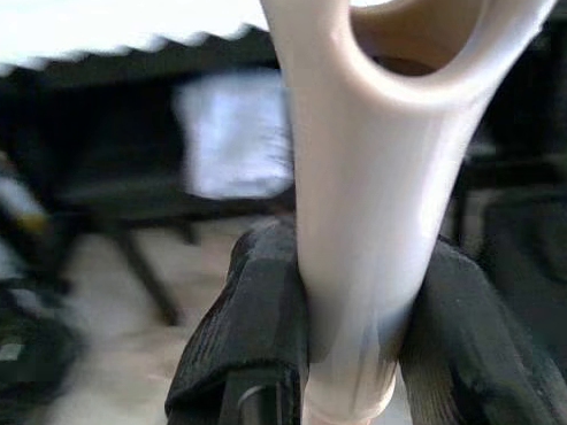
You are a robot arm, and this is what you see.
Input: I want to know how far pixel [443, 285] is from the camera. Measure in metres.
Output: 0.070 m.
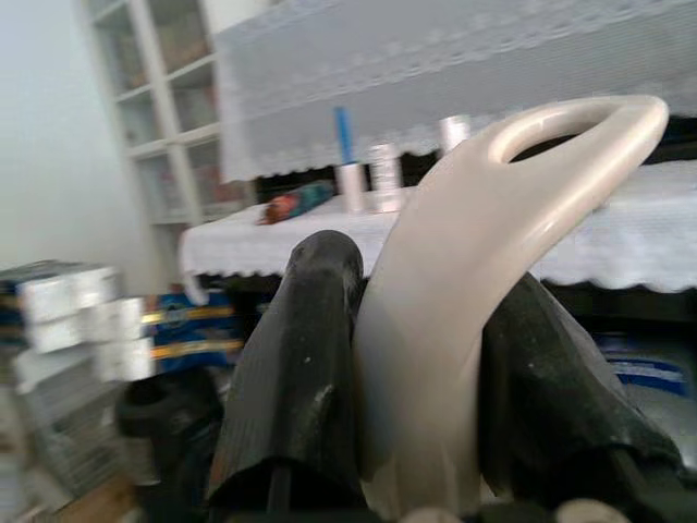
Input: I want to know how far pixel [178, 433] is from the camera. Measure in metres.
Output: 0.942 m.
